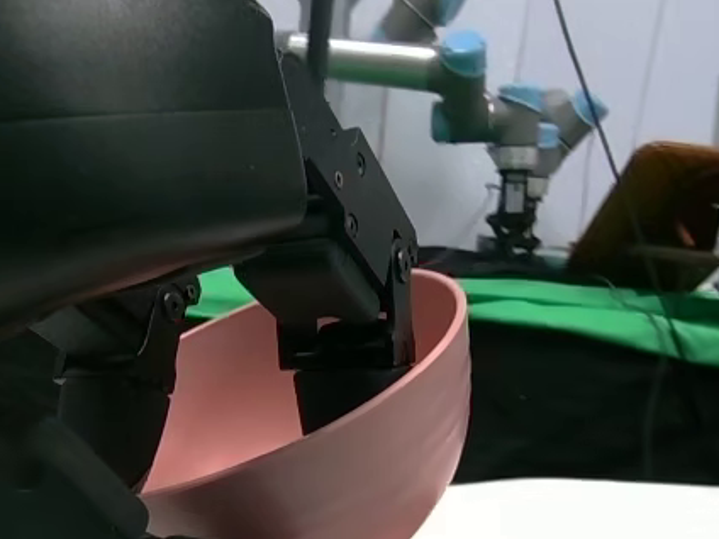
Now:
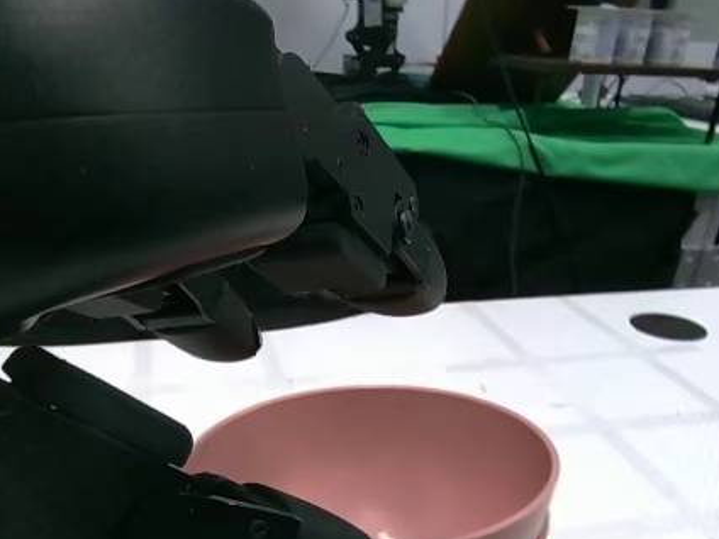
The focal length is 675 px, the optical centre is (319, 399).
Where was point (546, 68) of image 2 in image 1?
[692, 260]
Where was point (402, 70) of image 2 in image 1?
[537, 252]
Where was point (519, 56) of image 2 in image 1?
[662, 247]
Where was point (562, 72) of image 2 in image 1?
[707, 264]
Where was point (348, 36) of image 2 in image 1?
[488, 219]
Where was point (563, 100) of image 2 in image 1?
[701, 291]
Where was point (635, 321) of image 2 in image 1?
out of view
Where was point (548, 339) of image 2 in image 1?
[696, 532]
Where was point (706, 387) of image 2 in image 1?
out of view
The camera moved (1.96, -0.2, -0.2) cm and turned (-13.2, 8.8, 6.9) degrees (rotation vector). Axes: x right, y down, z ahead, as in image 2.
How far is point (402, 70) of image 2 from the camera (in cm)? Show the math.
Same point in image 1: (537, 252)
Lens distortion: small
Corrected for the turn = (537, 252) rotated by (13.2, -8.8, -6.9) degrees = (411, 65)
Parallax in x = 411 - 402 = 9 px, too small to triangulate
Depth ≈ 137.5 cm
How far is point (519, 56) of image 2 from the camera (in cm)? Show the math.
Same point in image 1: (662, 247)
Lens distortion: small
Corrected for the turn = (662, 247) rotated by (13.2, -8.8, -6.9) degrees = (533, 51)
Parallax in x = 533 - 519 = 14 px
Pixels from centre = 533 - 319 = 214 px
Depth = (focal length · move right - pixels from centre · move ahead) / parallax = (675 · 1.96 - 214 · (-0.2)) / 14 = (1323 - (-42.8)) / 14 = 1365.8 / 14 = 97.6 cm
